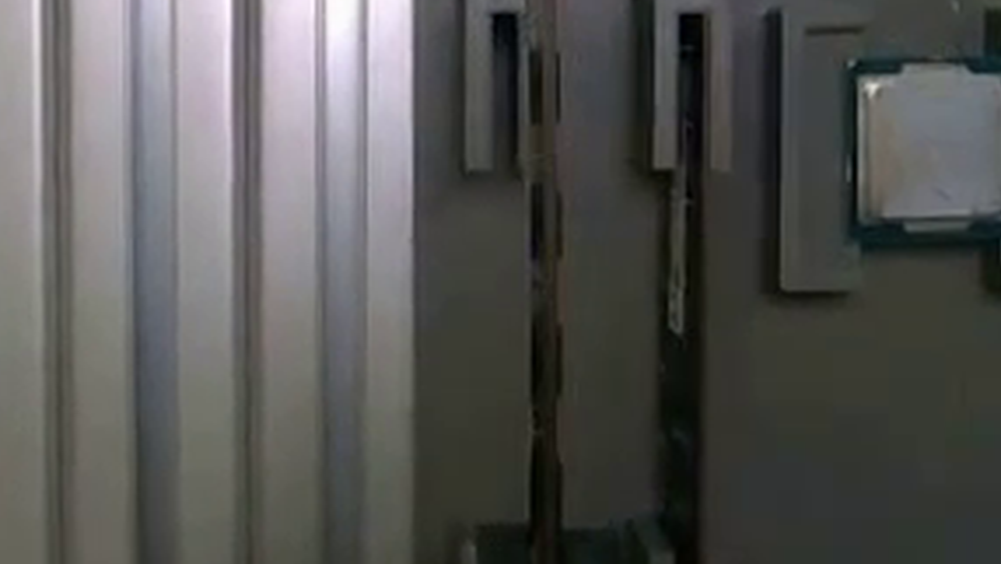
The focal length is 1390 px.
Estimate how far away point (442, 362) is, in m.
0.28
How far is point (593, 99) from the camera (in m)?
0.28
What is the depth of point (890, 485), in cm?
28.9
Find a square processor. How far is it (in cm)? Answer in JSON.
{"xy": [936, 162], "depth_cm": 27.5}
